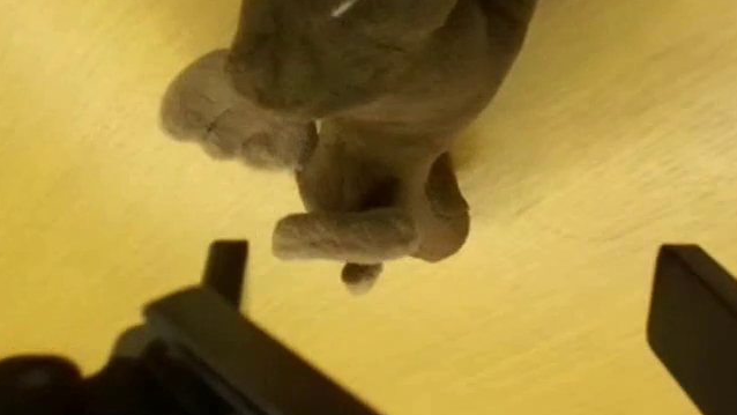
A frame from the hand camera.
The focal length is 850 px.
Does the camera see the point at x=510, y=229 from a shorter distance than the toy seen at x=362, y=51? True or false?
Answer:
false
